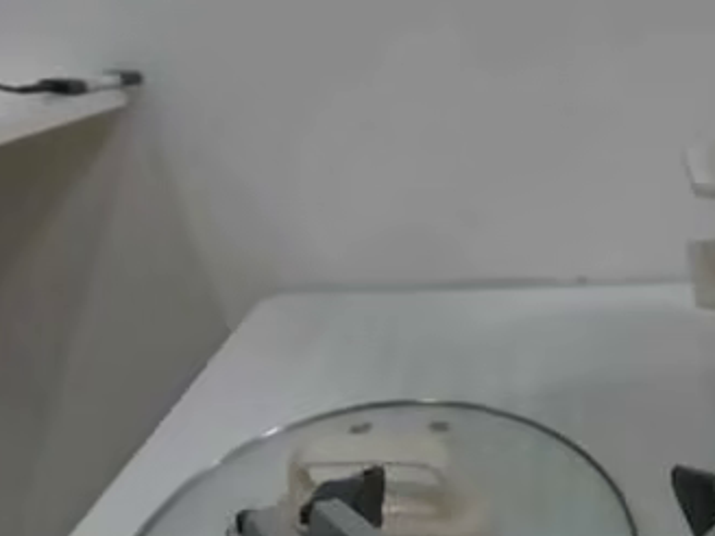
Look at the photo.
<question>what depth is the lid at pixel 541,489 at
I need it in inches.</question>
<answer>16.2 inches</answer>
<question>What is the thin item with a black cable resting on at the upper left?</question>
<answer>A white shelf or ledge.</answer>
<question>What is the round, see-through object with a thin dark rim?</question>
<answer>It looks like a clear lid with a pale handle.</answer>
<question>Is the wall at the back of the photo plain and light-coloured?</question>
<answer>Yes, the back wall is plain and light-coloured.</answer>
